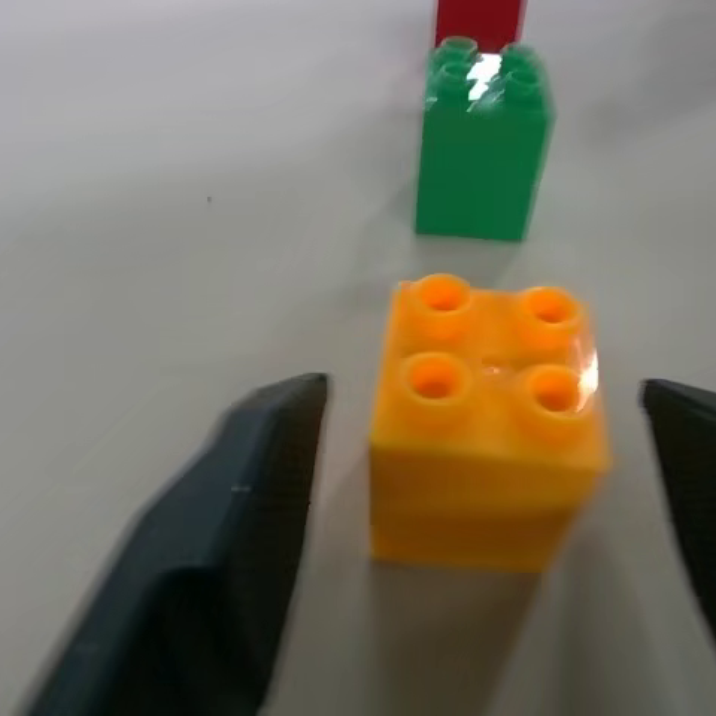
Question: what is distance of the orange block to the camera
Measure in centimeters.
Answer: 7.9 cm

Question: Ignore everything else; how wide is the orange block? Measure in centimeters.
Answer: 3.3 cm

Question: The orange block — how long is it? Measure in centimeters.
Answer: 4.6 cm

